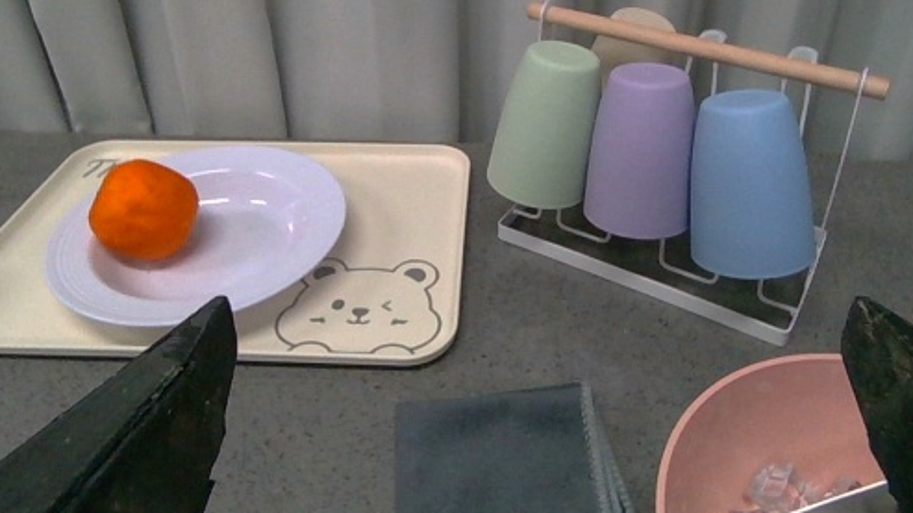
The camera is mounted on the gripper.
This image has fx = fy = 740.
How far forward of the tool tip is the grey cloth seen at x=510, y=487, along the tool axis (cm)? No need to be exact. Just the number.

18

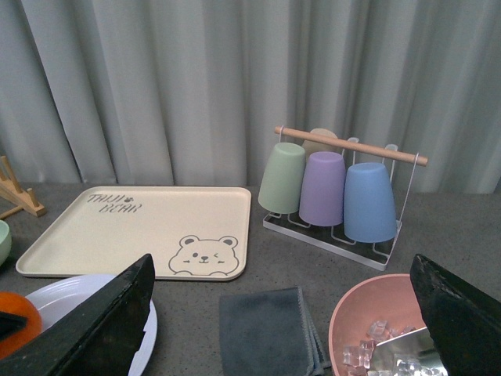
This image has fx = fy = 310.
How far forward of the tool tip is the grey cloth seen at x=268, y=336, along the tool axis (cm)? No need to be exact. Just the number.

17

